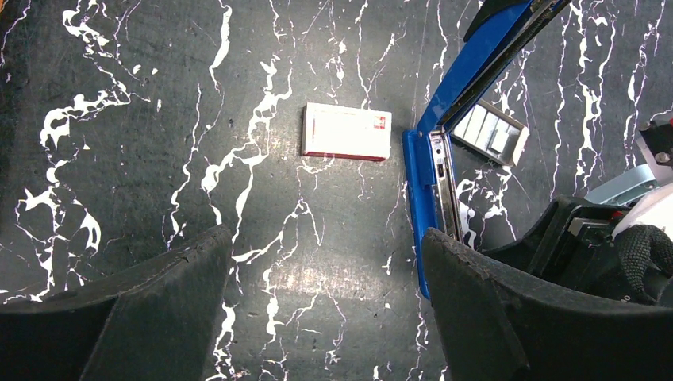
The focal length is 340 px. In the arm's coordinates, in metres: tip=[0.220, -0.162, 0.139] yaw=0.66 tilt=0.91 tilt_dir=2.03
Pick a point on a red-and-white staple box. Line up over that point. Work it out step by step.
Red-and-white staple box: at (347, 132)
Spot straight below the gripper: (286, 217)
Error right in the image ≈ 0.044 m
Error up in the image ≈ 0.066 m
Image right, in the arm's axes = (cos(yaw), sin(yaw)) = (cos(0.66), sin(0.66)) = (0.790, 0.613)
Image up, in the arm's axes = (-sin(yaw), cos(yaw)) = (-0.613, 0.790)
Move = error right · image right + error up · image up = 0.044 · (0.790, 0.613) + 0.066 · (-0.613, 0.790) = (-0.006, 0.079) m
Target = tip + move = (0.220, -0.162) + (-0.006, 0.079) = (0.214, -0.083) m
Length of the move = √((-0.006)² + 0.079²) = 0.079 m
Lined up before moving (within 0.02 m)? 0.079 ≥ 0.02, so no
